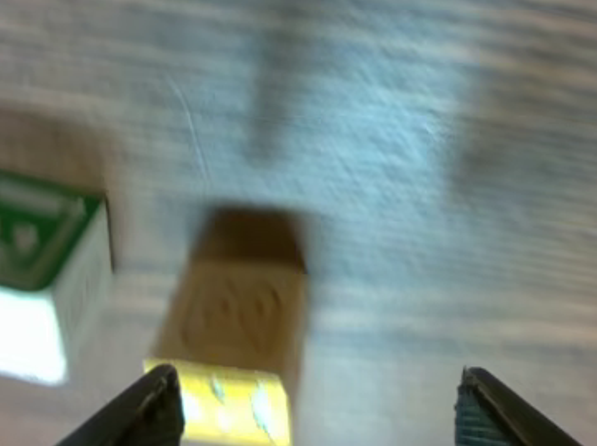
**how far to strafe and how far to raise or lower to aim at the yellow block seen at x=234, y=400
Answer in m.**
left by 0.017 m and down by 0.012 m

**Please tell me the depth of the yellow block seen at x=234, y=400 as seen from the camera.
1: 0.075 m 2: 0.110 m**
2

